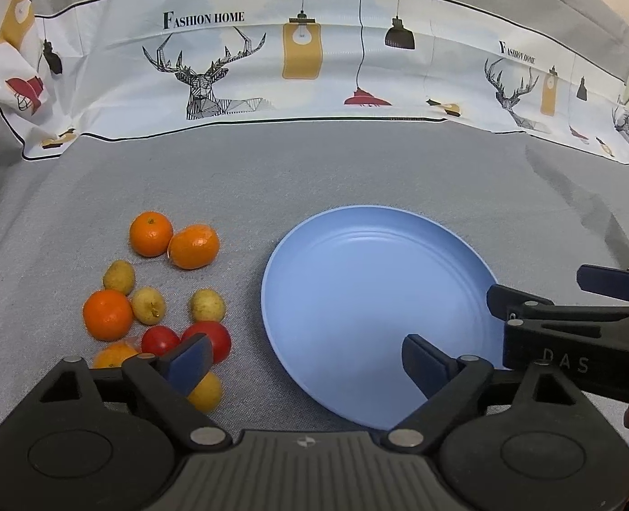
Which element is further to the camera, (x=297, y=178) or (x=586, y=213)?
(x=586, y=213)

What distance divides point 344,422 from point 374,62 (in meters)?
0.537

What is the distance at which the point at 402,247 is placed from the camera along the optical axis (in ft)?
1.000

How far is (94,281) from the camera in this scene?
0.798ft

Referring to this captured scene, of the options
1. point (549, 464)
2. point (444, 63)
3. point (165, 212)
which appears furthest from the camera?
point (444, 63)

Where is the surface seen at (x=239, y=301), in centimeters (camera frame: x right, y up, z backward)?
(-5.8, -3.6, -25.7)

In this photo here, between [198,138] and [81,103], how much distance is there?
10.04 inches

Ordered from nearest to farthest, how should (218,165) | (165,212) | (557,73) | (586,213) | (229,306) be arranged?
(229,306), (165,212), (218,165), (586,213), (557,73)

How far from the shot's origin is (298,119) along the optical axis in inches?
17.14

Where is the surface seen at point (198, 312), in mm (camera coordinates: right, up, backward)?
(-82, -40, -225)

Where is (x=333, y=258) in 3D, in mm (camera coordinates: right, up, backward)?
(17, -2, -288)

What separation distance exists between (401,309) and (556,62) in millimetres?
798

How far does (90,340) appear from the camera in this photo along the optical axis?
21.0 centimetres

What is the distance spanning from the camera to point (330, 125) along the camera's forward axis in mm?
437

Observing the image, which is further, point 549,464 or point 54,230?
point 54,230

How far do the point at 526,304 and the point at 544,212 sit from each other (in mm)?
339

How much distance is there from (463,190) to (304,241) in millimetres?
228

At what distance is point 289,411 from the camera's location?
20.6 centimetres

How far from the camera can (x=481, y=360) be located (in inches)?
3.55

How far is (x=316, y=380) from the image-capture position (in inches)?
8.51

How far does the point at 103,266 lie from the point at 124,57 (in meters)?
0.366

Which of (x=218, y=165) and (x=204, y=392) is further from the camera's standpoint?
(x=218, y=165)

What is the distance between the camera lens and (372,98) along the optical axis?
1.676 feet
